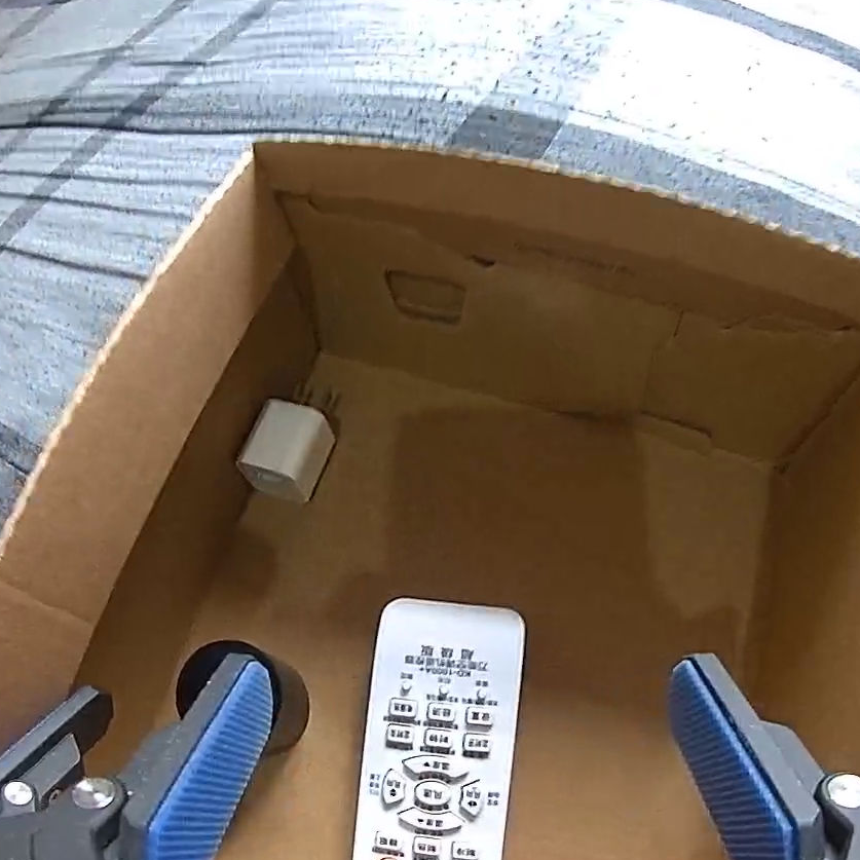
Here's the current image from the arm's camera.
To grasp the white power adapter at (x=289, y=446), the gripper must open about 1.2 inches.
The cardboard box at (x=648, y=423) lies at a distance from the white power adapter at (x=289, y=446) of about 5.5 inches.
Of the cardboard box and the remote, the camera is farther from the cardboard box.
